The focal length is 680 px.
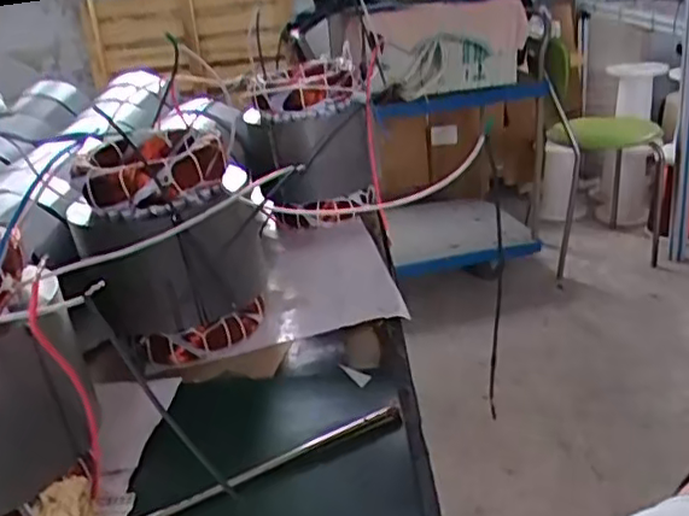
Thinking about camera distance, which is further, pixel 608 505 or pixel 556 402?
pixel 556 402

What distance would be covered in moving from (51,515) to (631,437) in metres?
1.487

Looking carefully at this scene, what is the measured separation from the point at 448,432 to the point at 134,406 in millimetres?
1189

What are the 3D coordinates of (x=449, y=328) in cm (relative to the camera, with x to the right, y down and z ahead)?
(33.6, 22.6, 216.2)

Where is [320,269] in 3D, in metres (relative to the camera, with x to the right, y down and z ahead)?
(-0.027, 0.013, 0.756)

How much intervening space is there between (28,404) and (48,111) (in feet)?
2.548

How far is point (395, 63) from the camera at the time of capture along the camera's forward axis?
6.457 ft

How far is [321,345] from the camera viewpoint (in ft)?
1.953

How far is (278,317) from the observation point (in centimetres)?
65.7

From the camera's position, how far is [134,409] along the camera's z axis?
20.26 inches

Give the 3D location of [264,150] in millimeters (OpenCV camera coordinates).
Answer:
(-99, -134, 837)

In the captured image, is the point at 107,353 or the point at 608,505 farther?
the point at 608,505

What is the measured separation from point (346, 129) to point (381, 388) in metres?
0.377

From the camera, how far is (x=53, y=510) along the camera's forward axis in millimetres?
391

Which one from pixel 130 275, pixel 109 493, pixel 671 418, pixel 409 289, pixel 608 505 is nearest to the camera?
pixel 109 493

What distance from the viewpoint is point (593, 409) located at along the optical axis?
1.671 meters

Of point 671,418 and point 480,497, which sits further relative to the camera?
point 671,418

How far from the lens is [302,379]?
0.550 metres

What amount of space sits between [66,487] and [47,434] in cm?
3.4

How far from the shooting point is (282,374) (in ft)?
1.831

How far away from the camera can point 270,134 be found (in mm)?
795

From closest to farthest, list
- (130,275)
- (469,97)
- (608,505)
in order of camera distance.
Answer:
(130,275) < (608,505) < (469,97)

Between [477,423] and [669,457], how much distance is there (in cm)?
42.7
